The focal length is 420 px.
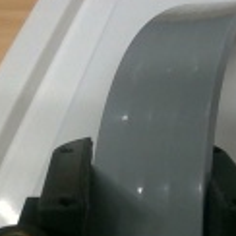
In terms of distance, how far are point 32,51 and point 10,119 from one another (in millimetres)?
37

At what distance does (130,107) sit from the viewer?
103 mm

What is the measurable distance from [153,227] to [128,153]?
0.017m

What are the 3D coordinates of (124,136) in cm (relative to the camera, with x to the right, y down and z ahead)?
(0.1, 0.4, 9.7)

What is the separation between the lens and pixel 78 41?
19.4 cm

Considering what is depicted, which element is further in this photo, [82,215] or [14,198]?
[14,198]

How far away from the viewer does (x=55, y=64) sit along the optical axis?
187mm

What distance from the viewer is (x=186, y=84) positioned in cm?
9.8

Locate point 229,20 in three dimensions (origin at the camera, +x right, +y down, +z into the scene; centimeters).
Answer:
(2.8, -2.5, 11.3)

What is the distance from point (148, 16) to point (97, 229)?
0.128 m

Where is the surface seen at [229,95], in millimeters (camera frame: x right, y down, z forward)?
(43, -8, 167)

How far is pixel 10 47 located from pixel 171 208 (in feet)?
0.446

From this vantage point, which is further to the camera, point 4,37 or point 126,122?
point 4,37

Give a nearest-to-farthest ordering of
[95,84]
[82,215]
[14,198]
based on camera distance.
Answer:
[82,215], [14,198], [95,84]

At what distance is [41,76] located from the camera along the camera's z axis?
0.185 meters

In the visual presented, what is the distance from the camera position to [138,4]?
0.202 metres

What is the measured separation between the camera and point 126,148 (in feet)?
0.313

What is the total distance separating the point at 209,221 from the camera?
0.275ft

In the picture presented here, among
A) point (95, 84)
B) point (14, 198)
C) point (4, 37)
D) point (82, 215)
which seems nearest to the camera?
point (82, 215)

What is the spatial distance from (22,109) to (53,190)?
0.098m

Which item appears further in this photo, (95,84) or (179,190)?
(95,84)

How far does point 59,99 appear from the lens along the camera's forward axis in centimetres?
17.7
